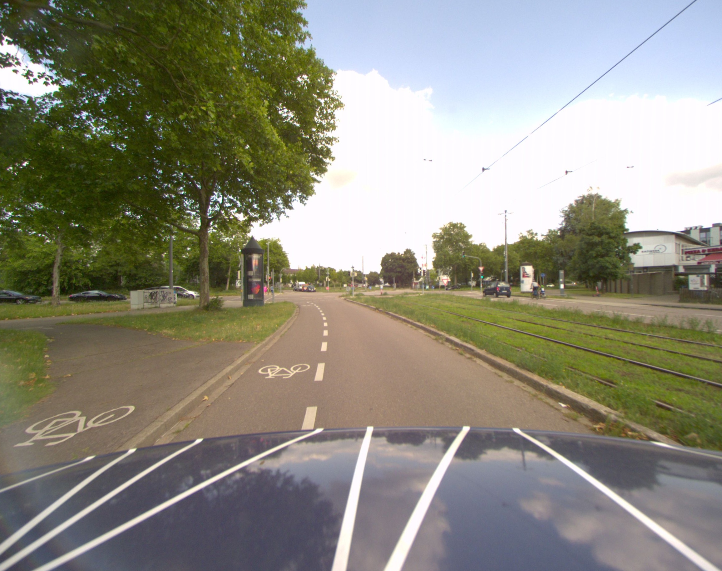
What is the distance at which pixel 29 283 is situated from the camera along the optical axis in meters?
40.5

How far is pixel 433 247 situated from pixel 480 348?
2951 inches

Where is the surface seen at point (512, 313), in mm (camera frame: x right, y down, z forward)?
(7839, 1454, 14409)

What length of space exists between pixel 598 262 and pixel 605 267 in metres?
0.67

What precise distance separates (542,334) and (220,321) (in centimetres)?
1201

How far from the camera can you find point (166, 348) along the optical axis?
7.60 metres

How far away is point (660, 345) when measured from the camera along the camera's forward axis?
715 centimetres

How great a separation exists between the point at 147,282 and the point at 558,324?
184 feet

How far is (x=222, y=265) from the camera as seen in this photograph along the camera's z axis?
52224 mm

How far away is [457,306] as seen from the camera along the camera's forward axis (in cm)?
1967

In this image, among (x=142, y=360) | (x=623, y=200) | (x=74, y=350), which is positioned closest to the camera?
(x=142, y=360)

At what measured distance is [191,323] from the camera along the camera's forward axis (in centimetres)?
1171

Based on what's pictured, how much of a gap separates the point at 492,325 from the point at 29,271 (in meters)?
58.4

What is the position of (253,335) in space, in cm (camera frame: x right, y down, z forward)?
(-321, 149, 864)

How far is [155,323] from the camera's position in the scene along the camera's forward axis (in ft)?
39.2

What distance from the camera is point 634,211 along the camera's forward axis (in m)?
29.1

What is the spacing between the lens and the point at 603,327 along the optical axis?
372 inches

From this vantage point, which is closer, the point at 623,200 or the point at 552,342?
the point at 552,342

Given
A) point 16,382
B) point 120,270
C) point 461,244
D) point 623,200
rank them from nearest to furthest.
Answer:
1. point 16,382
2. point 623,200
3. point 120,270
4. point 461,244

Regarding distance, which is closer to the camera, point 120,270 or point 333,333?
point 333,333

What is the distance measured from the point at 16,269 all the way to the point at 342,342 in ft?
182

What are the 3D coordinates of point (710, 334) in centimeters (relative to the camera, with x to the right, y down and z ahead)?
(1070, 151, 832)
